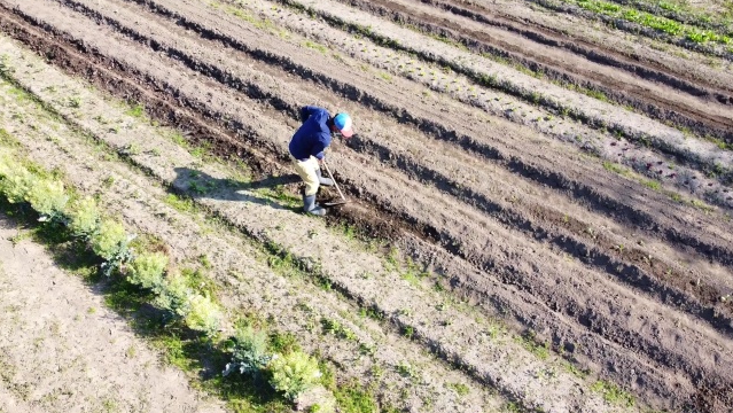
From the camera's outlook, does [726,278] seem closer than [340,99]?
Yes

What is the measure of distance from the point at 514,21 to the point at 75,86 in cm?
1335

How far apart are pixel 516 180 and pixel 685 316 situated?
176 inches

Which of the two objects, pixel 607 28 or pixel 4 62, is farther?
pixel 607 28

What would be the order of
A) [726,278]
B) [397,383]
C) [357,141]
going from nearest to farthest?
1. [397,383]
2. [726,278]
3. [357,141]

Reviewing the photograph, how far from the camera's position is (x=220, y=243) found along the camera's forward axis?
11624mm

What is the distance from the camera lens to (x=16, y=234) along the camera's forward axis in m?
11.2

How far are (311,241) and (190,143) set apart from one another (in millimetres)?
4308

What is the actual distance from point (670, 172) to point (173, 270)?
446 inches

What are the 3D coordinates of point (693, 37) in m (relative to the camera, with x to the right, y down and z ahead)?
(10.25, -5.30, 18.42)

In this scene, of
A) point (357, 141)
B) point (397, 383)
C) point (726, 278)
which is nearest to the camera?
point (397, 383)

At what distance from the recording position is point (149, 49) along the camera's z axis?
1694cm

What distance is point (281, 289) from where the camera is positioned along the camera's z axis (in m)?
10.9

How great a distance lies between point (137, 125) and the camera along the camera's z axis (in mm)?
14264

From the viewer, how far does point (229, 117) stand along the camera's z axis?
48.1ft

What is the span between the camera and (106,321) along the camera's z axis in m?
10.00

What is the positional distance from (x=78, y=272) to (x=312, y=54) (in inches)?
359

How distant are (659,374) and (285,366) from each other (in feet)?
21.2

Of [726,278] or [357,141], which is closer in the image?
[726,278]

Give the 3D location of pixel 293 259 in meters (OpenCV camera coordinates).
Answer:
(-1.43, 1.04, 11.49)

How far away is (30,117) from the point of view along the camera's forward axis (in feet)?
46.2

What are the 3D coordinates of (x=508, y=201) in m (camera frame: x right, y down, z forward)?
(3.15, -0.11, 13.02)

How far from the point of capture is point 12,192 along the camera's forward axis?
36.6 ft
